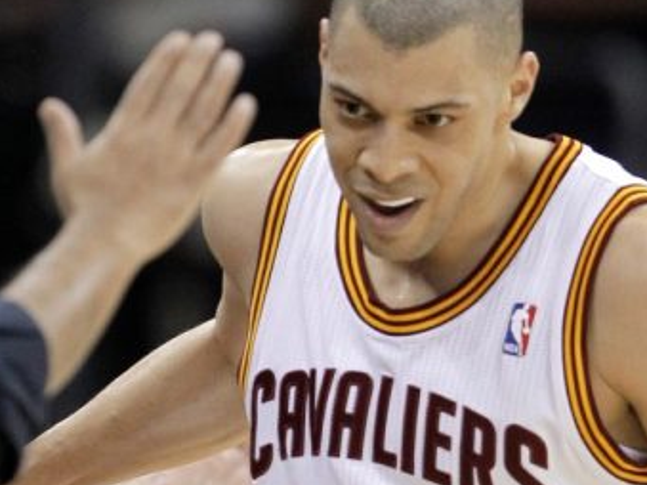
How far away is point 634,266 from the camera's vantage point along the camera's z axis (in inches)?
339

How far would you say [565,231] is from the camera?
8.93m

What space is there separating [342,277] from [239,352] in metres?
0.70

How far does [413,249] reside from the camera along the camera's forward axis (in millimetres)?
8929

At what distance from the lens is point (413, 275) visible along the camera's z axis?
364 inches

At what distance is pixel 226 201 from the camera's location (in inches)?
393

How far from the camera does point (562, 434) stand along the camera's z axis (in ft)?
28.6

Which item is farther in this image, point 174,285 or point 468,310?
point 174,285

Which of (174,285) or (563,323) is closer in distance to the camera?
(563,323)

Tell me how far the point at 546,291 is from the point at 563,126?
10403mm

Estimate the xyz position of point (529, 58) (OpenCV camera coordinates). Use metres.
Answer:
(0.34, -0.30, 9.08)

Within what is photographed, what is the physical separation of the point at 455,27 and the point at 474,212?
1.64 feet

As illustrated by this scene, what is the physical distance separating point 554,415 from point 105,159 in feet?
4.08

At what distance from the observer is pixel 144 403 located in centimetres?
1003

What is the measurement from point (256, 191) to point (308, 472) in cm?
82

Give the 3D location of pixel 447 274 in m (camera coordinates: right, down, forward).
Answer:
(0.21, 0.05, 9.17)

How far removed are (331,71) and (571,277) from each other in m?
0.51

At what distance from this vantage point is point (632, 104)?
19.4 meters

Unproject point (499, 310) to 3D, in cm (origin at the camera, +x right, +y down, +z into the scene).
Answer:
(29, 11, 895)

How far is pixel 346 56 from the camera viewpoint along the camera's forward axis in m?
8.79

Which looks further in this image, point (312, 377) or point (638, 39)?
point (638, 39)
